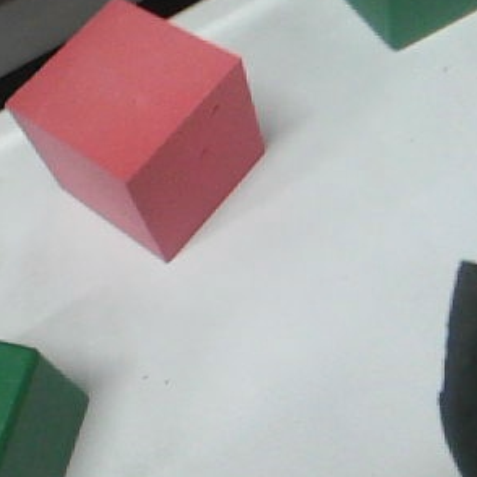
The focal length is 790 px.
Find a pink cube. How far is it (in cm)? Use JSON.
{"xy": [138, 117], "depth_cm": 25.9}
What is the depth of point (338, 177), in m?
0.297
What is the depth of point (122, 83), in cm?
26.9
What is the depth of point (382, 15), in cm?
31.3
